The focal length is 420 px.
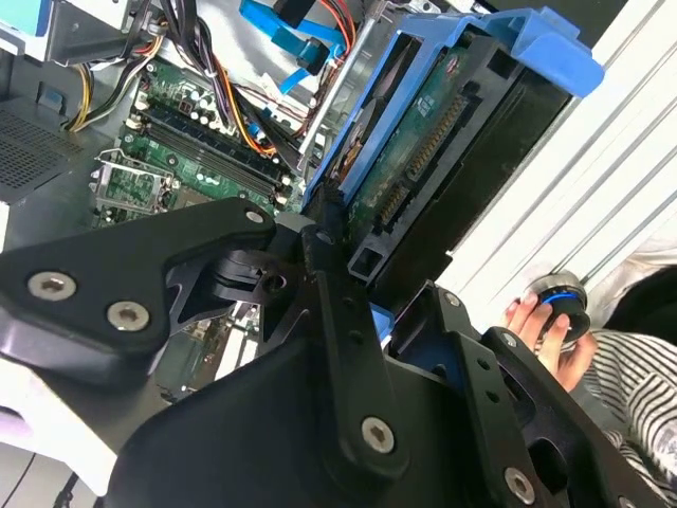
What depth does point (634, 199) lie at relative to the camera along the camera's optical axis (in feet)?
1.43

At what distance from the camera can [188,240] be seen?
0.09 metres

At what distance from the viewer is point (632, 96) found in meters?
0.39

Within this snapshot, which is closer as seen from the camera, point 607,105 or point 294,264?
point 294,264

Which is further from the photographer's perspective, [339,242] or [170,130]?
[170,130]

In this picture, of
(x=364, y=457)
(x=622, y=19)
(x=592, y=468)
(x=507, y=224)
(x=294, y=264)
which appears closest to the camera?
(x=364, y=457)

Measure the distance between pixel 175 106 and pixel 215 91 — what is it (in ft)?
0.26

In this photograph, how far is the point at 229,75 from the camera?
0.39 meters

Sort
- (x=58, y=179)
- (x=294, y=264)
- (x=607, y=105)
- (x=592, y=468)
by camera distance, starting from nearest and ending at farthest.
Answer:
(x=592, y=468) → (x=294, y=264) → (x=58, y=179) → (x=607, y=105)

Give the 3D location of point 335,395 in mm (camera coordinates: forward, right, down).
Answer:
(68, 0, 24)

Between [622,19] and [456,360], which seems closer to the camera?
[456,360]

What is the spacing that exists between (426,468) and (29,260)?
7.5 cm

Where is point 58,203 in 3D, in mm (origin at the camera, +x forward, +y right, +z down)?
(350, -235, -40)

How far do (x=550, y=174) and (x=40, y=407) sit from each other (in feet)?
1.50

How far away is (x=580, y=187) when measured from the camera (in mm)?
431

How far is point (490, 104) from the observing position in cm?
10.5

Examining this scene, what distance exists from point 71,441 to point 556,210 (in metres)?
0.48

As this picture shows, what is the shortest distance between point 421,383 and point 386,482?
33mm

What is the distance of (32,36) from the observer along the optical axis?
222 mm

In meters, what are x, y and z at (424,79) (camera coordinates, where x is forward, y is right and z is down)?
(0.136, 0.029, -0.056)

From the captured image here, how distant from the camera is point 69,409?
0.204ft

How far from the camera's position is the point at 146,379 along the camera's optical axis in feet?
0.23

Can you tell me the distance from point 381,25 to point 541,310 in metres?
0.37
